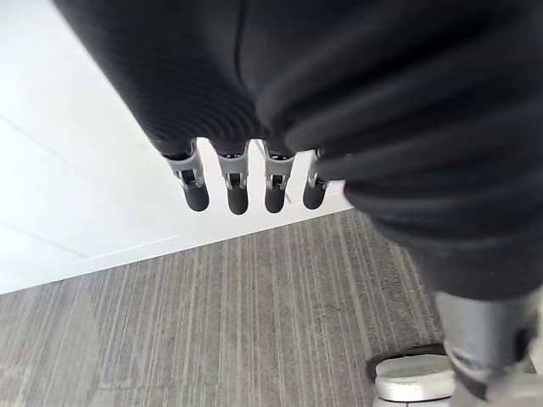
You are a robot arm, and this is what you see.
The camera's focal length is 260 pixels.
Is it the case that the surface at 58,295 lies farther from the camera than the white panel @ 68,170? Reply YES or NO. -> YES
Which is nearer to us in this shot, the surface at 314,363 or the surface at 175,153? -> the surface at 175,153
What is the depth value of the surface at 228,300 in mm? A rough figure will do. -> 662 mm
